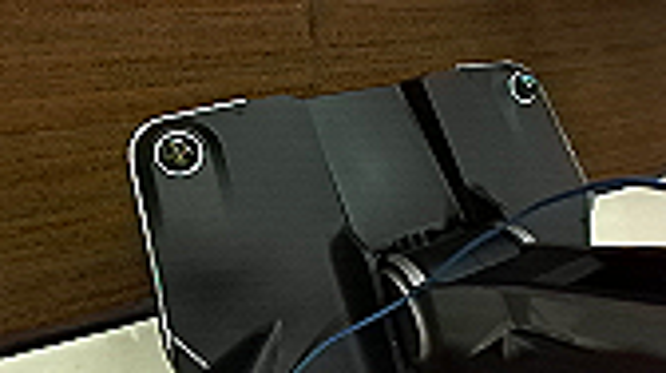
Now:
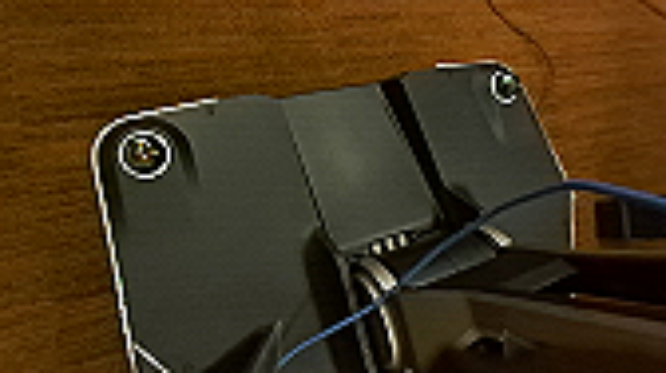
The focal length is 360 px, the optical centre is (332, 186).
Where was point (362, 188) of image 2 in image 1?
[385, 186]
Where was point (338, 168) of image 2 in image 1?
[362, 167]
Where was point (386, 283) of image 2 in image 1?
[414, 279]
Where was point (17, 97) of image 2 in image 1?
[50, 97]
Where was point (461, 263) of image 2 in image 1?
[488, 260]
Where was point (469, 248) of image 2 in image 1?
[494, 244]
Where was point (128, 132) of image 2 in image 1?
[164, 132]
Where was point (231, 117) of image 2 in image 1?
[260, 116]
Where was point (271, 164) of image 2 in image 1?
[299, 163]
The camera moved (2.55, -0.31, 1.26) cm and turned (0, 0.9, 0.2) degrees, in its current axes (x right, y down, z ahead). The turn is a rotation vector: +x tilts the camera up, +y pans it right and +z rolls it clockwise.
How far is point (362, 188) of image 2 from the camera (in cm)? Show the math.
In image 1: (385, 186)
Lens distortion: small
Corrected for the turn = (385, 186) rotated by (0, -0.9, -0.2) degrees = (379, 186)
Shift in x = 379 - 362 = 17 px
Pixels from centre = 379 - 332 = 47 px
Depth = (focal length * move right - pixels from centre * move ahead) / shift = (360 * 2.55 - 47 * 1.26) / 17 = (918 - 59.22) / 17 = 858.78 / 17 = 50.5 cm
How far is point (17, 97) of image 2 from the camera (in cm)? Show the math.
In image 1: (50, 97)
Lens distortion: small
Corrected for the turn = (50, 97) rotated by (0, -0.9, -0.2) degrees = (40, 97)
Shift in x = 40 - 17 = 23 px
Pixels from centre = 40 - 332 = -292 px
Depth = (focal length * move right - pixels from centre * move ahead) / shift = (360 * 2.55 - (-292) * 1.26) / 23 = (918 - (-367.92)) / 23 = 1285.92 / 23 = 55.9 cm
